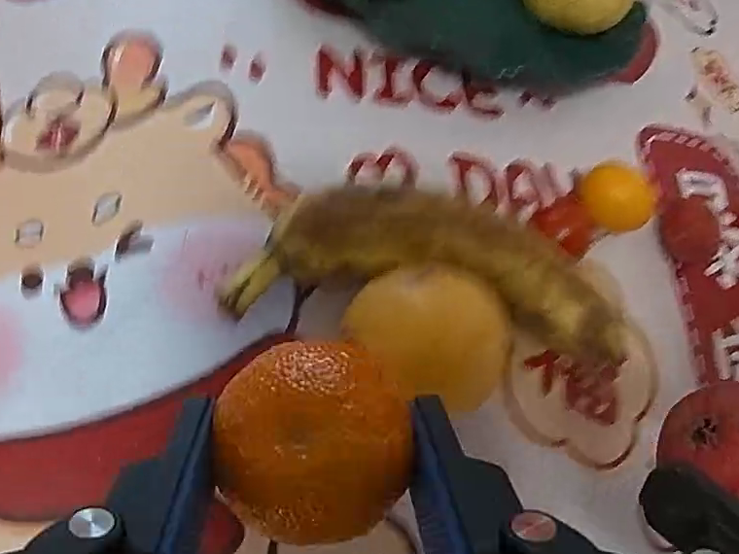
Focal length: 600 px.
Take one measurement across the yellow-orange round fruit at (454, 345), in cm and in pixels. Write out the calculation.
Actual span ≈ 5.3 cm
Endpoints: (377, 276), (499, 384)
Span in the image = sqrt((499 - 377)^2 + (384 - 276)^2) = 163 px
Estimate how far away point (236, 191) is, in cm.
23.4
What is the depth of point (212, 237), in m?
0.225
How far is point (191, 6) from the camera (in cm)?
27.4
